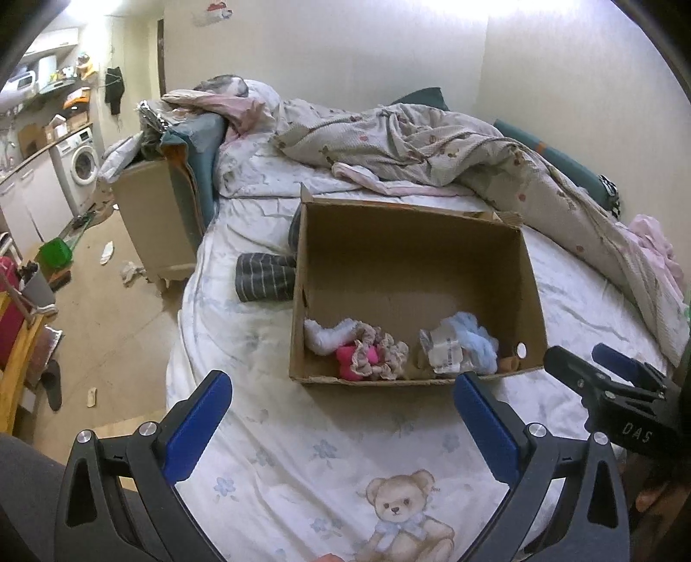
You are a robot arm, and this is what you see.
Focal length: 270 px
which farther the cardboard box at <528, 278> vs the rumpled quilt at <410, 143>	The rumpled quilt.
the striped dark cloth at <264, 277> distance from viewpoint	14.9 inches.
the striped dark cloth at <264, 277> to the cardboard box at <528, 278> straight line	14.3 inches.
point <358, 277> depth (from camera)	14.2 inches.
